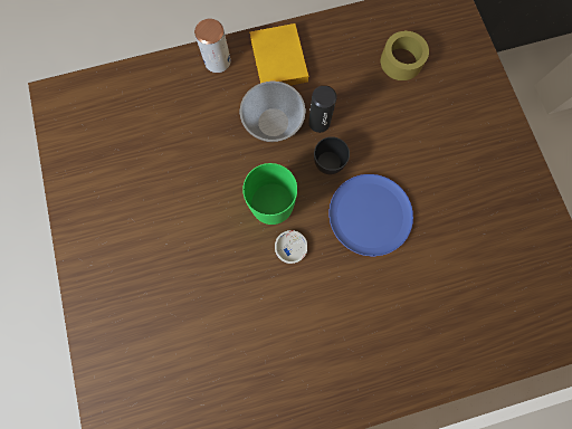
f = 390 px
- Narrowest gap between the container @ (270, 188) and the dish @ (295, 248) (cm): 2.4 centimeters
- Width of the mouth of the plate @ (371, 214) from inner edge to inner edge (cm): 19.1 centimeters
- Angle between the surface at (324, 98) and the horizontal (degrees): 1 degree
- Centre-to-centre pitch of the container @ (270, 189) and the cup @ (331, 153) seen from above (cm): 16.9 centimeters
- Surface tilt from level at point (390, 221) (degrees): 0 degrees
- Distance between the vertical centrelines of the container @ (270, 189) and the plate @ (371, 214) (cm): 23.0 centimeters
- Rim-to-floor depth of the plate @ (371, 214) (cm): 1.1 centimeters
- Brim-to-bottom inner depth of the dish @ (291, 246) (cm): 1.3 centimeters
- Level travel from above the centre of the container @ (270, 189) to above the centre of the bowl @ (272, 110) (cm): 20.6 centimeters
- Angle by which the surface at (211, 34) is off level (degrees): 1 degree
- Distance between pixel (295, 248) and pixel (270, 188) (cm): 15.4 centimeters
